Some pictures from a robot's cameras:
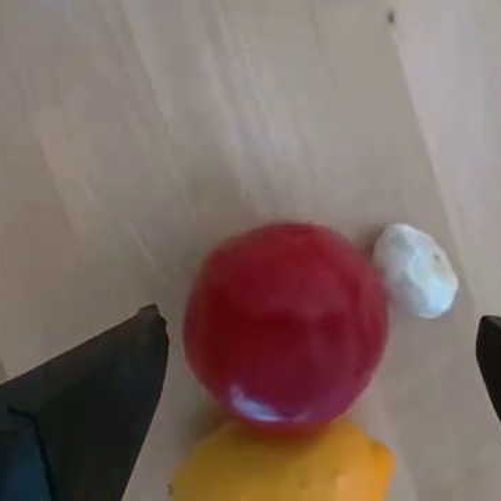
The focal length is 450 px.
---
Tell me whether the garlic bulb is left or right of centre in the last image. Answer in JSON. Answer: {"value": "right"}
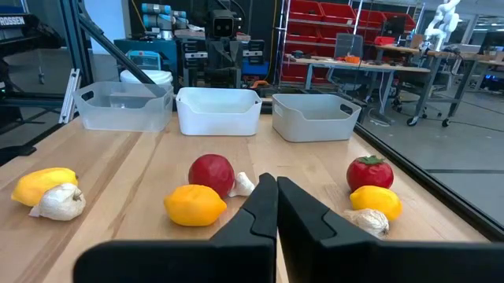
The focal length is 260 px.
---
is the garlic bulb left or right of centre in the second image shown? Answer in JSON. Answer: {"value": "right"}
